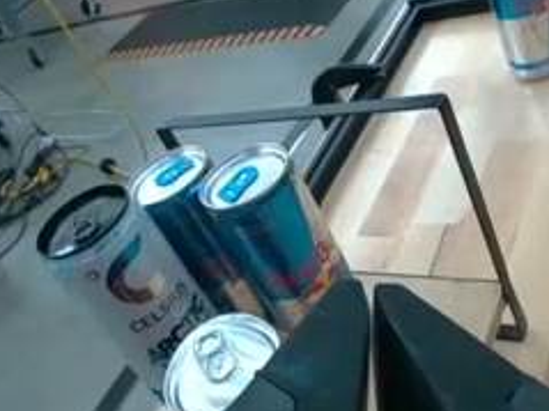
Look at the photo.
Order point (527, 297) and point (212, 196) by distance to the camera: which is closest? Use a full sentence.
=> Weighing point (527, 297) against point (212, 196) for camera distance, the nearer is point (212, 196).
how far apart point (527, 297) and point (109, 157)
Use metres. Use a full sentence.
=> Measured point to point, point (527, 297) and point (109, 157) are 2.587 m apart.
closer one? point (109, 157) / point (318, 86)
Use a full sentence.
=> Of point (109, 157) and point (318, 86), the shallower in depth is point (318, 86).
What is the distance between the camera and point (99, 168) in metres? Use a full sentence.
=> Point (99, 168) lies at roughly 2.899 m from the camera.
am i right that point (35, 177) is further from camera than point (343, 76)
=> Yes.
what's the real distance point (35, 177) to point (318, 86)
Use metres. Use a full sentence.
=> Point (35, 177) and point (318, 86) sit about 2.537 m from each other.
